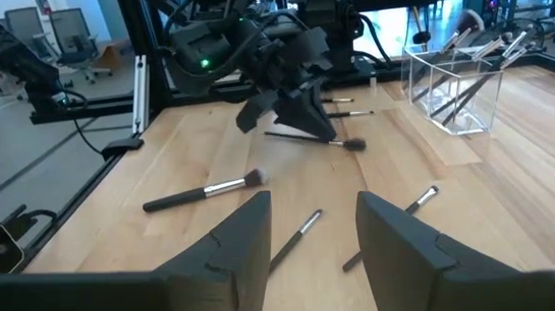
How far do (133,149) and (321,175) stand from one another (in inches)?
11.87

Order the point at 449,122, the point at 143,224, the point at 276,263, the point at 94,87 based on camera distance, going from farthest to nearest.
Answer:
the point at 94,87 > the point at 449,122 > the point at 143,224 > the point at 276,263

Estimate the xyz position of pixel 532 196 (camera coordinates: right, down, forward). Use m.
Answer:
(0.237, 0.038, 0.301)

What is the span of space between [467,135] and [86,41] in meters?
4.515

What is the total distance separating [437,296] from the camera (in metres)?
0.061

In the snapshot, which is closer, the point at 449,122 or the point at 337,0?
the point at 449,122

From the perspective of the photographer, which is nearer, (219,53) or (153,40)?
(219,53)

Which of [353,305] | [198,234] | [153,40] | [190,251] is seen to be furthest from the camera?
[153,40]

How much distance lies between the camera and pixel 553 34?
3237 millimetres

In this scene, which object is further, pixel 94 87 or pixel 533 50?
pixel 94 87

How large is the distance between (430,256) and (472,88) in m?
0.402

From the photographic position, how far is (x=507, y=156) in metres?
0.361

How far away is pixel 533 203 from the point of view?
0.293m

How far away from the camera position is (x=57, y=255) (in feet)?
1.061

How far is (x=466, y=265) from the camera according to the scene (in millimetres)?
61

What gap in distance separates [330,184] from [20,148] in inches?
127.82

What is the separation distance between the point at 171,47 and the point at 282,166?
0.189 meters

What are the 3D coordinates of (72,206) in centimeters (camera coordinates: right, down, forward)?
(-24.2, 6.1, 39.6)

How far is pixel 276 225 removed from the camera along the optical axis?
31.9 centimetres

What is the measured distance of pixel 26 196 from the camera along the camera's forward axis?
2.072 metres

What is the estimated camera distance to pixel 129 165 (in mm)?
470

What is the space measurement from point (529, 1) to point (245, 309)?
15.570 feet

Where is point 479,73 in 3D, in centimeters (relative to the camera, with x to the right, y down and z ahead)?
(24.0, -9.8, 38.4)
